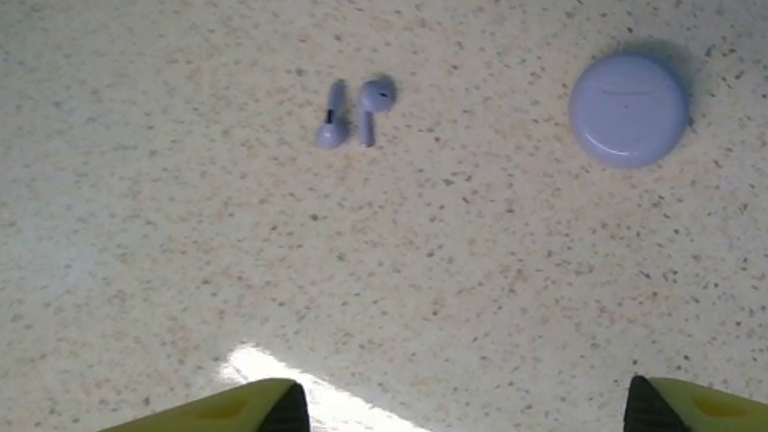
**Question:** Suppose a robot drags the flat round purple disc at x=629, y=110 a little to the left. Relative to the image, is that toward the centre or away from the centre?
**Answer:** toward the centre

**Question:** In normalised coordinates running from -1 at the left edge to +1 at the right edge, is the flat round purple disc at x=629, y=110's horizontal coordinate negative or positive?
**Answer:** positive

